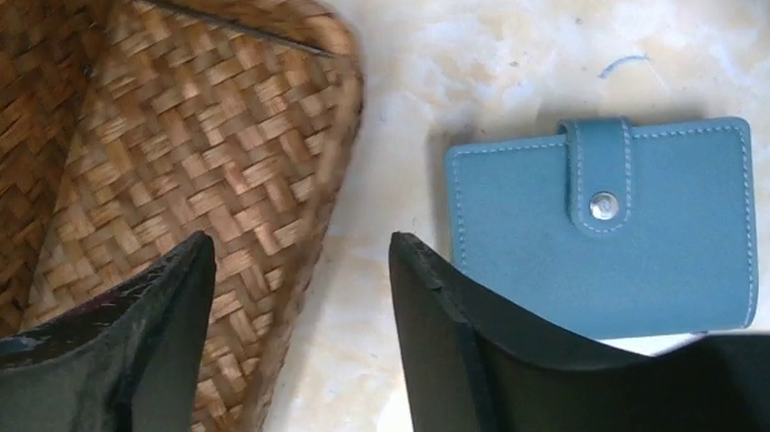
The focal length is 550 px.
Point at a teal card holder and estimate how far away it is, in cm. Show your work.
Pixel: (604, 232)
Endpoints: (453, 237), (754, 219)
Size in the image = √((754 - 453)² + (237 - 219)²) = 302 px
Real size ≈ 10.2 cm
Depth = focal length × real size / size in the image = 550 × 10.2 / 302 = 18.6 cm
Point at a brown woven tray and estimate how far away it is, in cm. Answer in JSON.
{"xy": [72, 99], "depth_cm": 21.0}
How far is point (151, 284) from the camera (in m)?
0.103
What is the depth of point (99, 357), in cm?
7.1
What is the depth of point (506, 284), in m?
0.193
